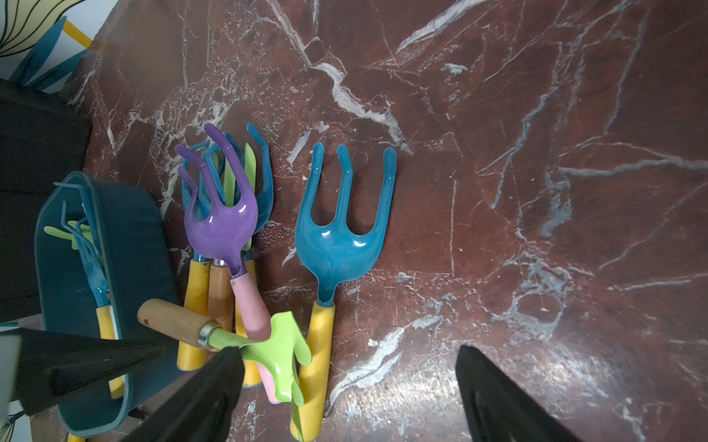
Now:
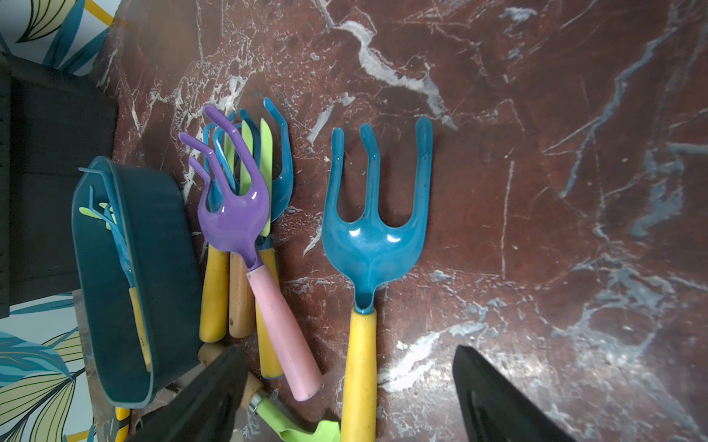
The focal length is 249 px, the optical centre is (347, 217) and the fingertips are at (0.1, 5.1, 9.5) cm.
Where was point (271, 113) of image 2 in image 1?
[253, 136]
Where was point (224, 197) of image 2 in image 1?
[213, 208]
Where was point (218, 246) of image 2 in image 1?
[203, 254]
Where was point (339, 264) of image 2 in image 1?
[309, 263]
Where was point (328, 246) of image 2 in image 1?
[300, 248]
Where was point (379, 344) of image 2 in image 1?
[352, 343]
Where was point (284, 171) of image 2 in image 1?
[264, 188]
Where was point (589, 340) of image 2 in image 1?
[518, 322]
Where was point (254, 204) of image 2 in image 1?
[242, 215]
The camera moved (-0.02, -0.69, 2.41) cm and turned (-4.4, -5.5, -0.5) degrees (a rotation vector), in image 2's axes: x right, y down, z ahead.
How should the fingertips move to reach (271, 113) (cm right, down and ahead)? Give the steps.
Match in image 1: (253, 136)
Lens distortion: small
Without the rotation = (253, 136) rotated by (4.4, 5.5, 0.5) degrees = (278, 116)
Disparity in x = 278 − 271 = 7 px, too small to triangulate
Depth ≈ 21.1 cm
Right of the camera ≈ -6.5 cm
Down from the camera ≈ -8.2 cm
Offset = (right, down, depth) − fingertips = (-6.5, -8.2, 21.1) − (0.1, 5.1, 9.5) = (-6.6, -13.3, 11.6) cm
Between the fingers? no
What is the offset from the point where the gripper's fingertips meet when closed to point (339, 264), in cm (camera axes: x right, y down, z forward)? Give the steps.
Match in image 1: (309, 263)
Lens distortion: small, but non-square pixels can throw off triangulation
Depth ≈ 17.4 cm
Right of the camera ≈ -0.5 cm
Down from the camera ≈ 3.1 cm
Offset = (right, down, depth) − fingertips = (-0.5, 3.1, 17.4) − (0.1, 5.1, 9.5) = (-0.6, -2.0, 7.9) cm
Between the fingers? no
